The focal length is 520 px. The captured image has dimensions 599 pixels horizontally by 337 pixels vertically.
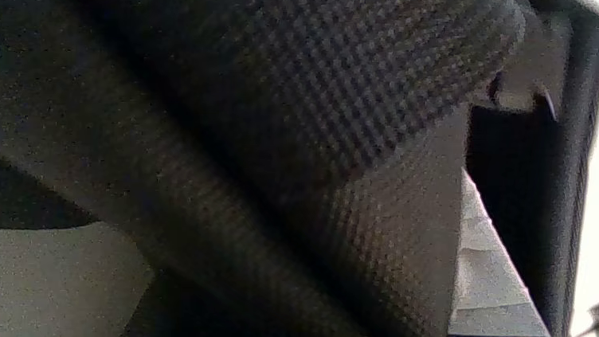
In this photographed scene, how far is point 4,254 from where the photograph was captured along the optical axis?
0.544 ft

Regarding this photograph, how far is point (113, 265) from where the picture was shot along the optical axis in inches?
7.40

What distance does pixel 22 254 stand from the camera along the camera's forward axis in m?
0.169

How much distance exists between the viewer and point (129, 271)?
191 mm
